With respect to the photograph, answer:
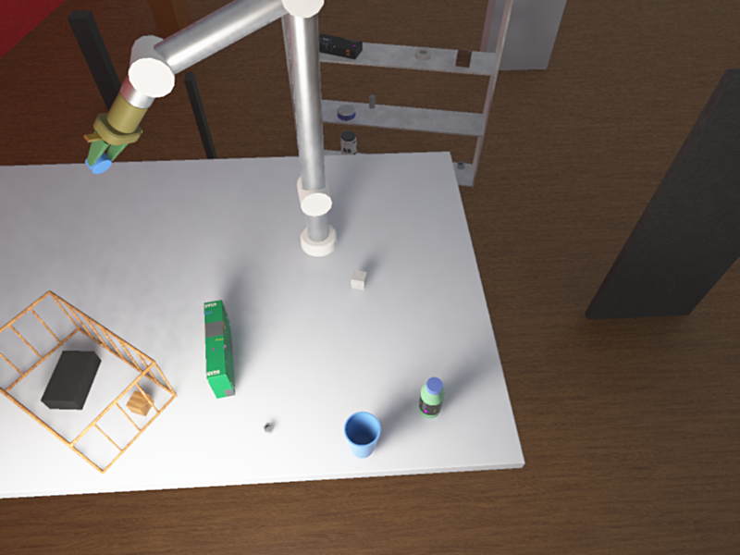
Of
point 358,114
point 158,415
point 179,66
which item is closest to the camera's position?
point 179,66

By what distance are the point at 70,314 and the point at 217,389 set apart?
429 millimetres

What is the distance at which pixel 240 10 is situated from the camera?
2.686ft

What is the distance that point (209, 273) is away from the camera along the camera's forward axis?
49.15 inches

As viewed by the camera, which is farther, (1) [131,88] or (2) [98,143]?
(2) [98,143]

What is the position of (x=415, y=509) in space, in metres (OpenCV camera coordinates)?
(0.145, 0.732, 1.645)

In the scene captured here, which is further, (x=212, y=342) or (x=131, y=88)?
(x=212, y=342)

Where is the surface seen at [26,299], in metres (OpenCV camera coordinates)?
(-0.791, 0.050, 1.198)

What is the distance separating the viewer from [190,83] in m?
2.205

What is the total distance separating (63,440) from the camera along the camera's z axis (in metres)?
0.849

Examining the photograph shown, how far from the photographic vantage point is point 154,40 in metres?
0.859

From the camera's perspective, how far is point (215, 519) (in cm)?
162.2

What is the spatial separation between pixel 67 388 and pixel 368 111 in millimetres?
1841

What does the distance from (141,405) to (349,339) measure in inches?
17.04

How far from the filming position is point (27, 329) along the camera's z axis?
114.7 centimetres

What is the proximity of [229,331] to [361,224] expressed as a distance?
441 mm

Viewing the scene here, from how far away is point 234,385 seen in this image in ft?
3.485
